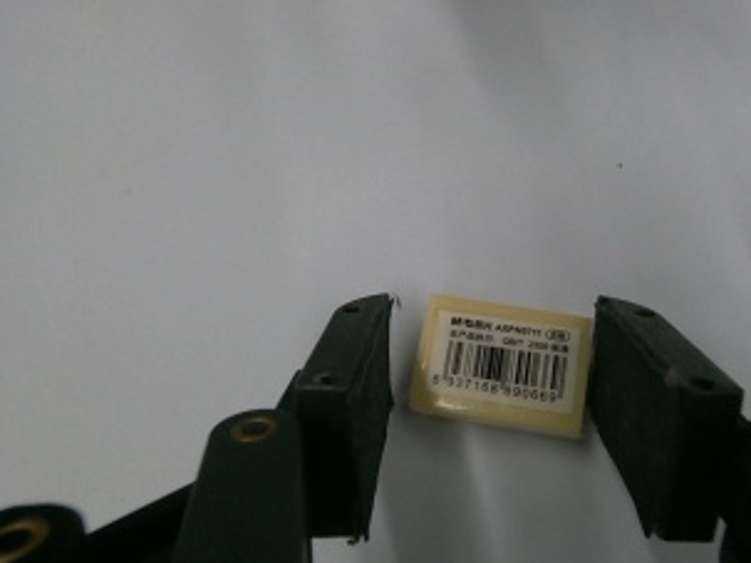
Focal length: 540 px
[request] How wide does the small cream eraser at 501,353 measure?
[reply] About 3.1 centimeters
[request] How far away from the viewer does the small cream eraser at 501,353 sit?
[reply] About 10.2 centimeters
